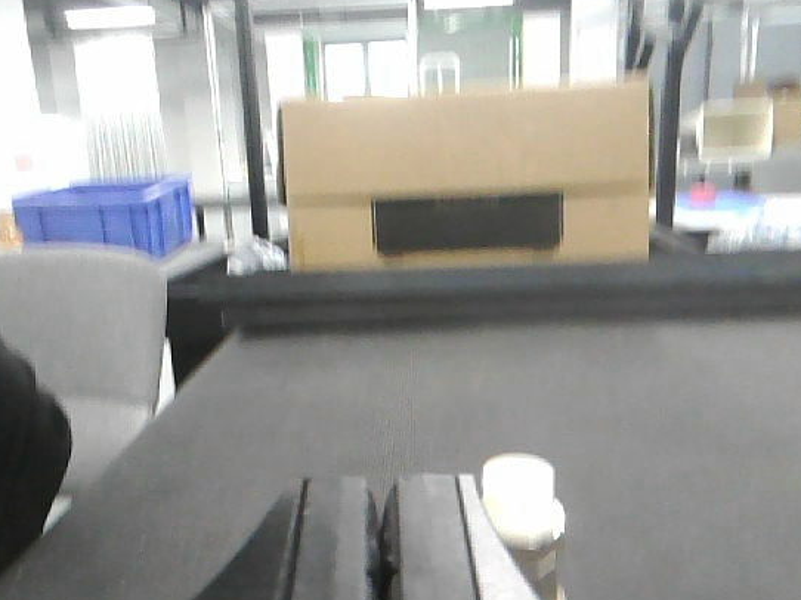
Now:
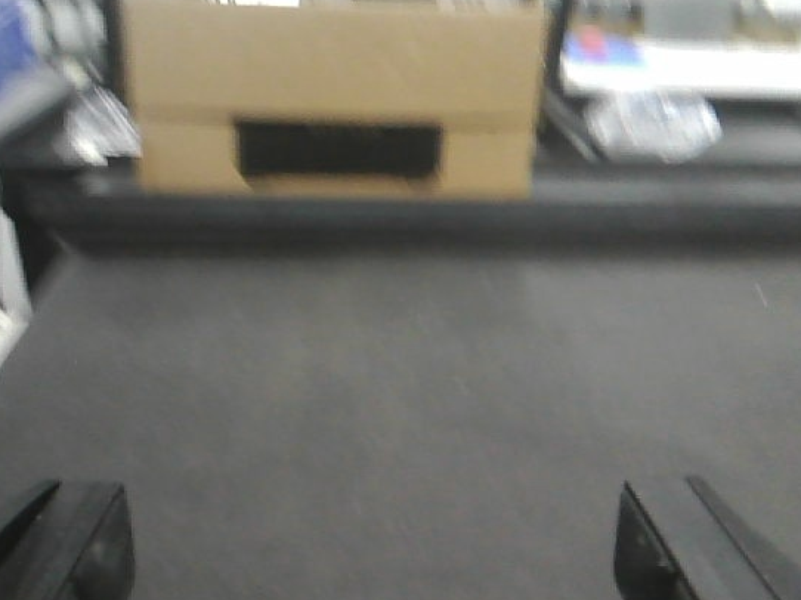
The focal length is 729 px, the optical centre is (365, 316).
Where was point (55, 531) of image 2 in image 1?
on the gripper
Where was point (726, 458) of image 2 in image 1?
out of view
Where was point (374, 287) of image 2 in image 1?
[508, 336]
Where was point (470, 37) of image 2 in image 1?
[579, 110]
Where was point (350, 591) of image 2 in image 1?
hidden
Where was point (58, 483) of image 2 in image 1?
on the gripper
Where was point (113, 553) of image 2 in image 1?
on the gripper
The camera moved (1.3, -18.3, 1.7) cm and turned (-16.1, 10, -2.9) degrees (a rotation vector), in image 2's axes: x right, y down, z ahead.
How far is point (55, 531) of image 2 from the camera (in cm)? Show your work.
Same point in image 1: it moves with the camera, so can't triangulate
Depth by eye ≈ 9.1 cm
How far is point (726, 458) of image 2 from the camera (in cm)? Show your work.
Same point in image 1: out of view, so can't triangulate
Depth by eye ≈ 60.8 cm
